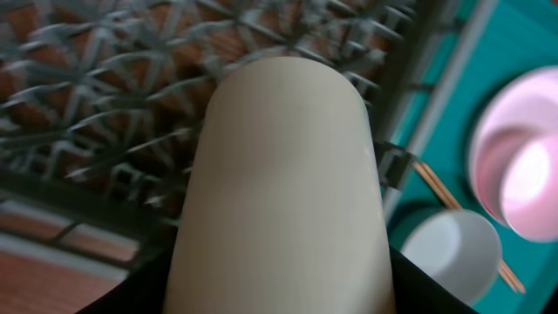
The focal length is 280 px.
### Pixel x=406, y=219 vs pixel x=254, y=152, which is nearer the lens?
pixel x=254, y=152

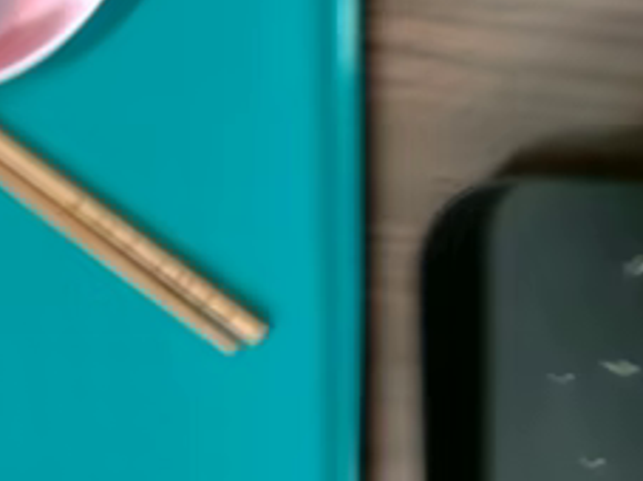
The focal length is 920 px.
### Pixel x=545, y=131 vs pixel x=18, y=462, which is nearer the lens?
pixel x=545, y=131

